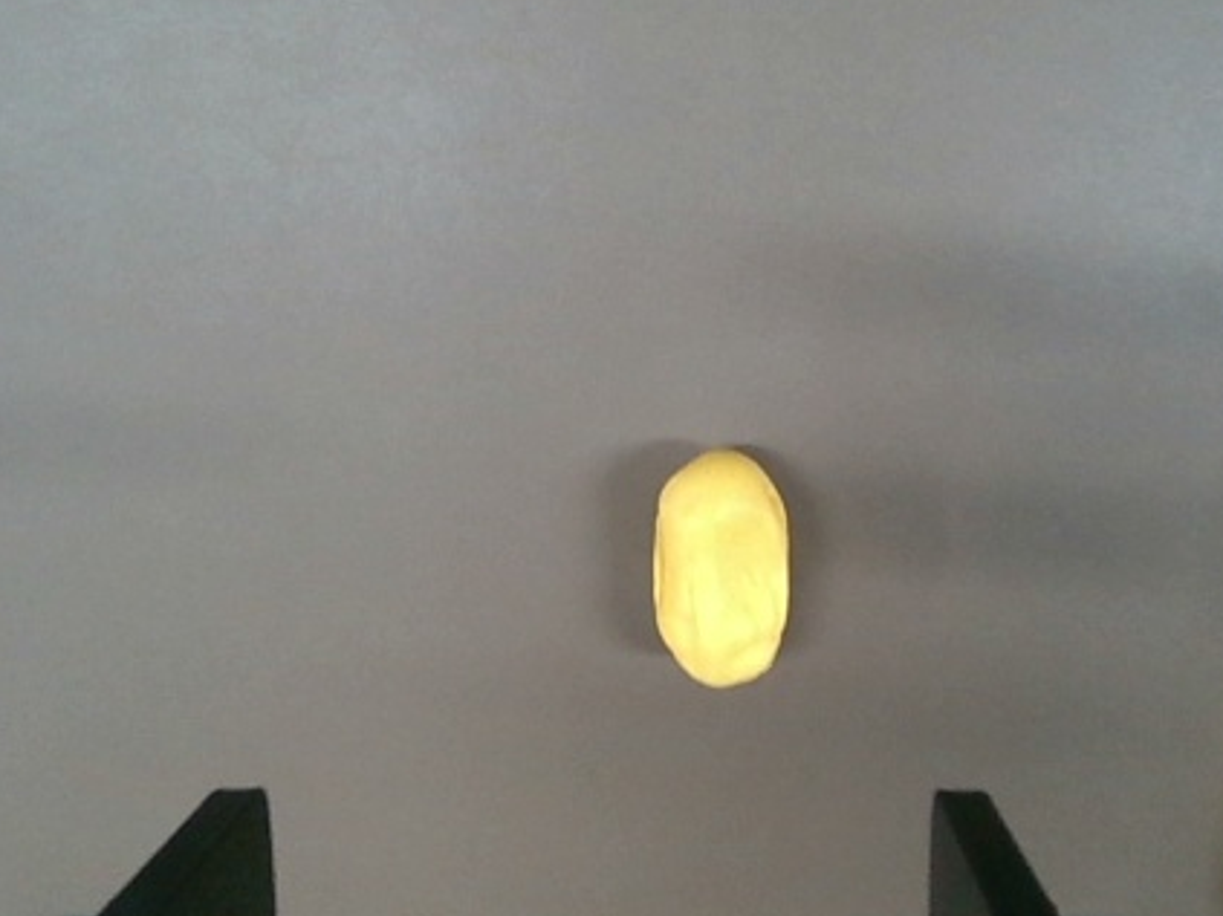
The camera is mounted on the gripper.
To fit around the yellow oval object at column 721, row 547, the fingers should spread 5.1 cm.
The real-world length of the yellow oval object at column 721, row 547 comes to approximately 9.1 cm.
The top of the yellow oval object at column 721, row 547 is 5.0 cm above the work surface.
